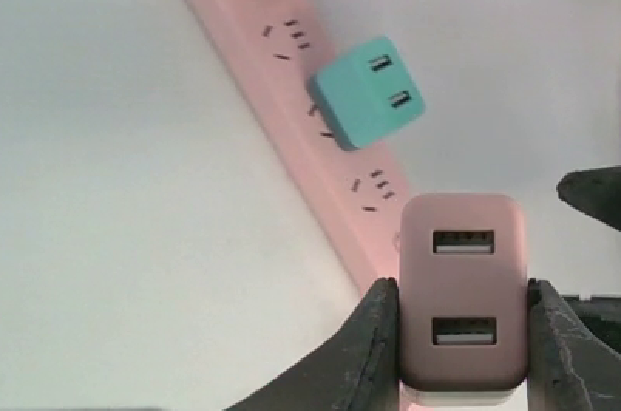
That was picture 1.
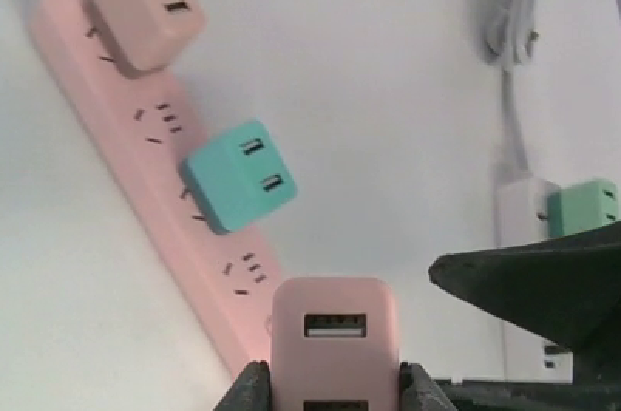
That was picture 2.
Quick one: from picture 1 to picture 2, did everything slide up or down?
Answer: down
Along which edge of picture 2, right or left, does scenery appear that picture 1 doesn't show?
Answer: right
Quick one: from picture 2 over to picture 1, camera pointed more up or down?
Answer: down
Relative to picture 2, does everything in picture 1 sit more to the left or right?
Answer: right
